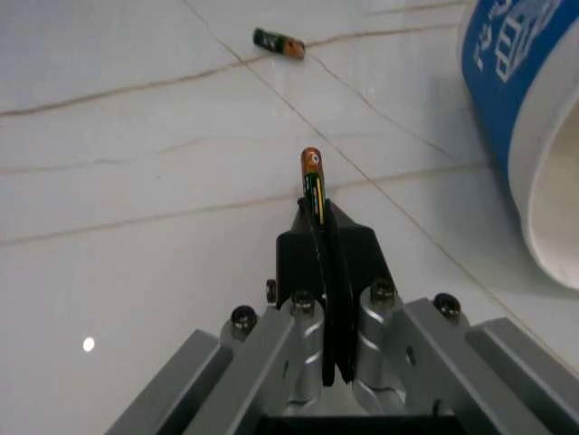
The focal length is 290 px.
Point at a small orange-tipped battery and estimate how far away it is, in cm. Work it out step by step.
Position in the image: (282, 44)
Edge pixels: (253, 36), (304, 51)
Size in pixels = sqrt((304 - 253)^2 + (51 - 36)^2) = 53 px
True size: about 4.6 cm
Depth = focal length * true size / size in pixels = 290 * 4.6 / 53 = 25.2 cm
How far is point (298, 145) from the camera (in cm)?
18.5
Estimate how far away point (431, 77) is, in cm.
21.3
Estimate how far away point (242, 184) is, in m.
0.171
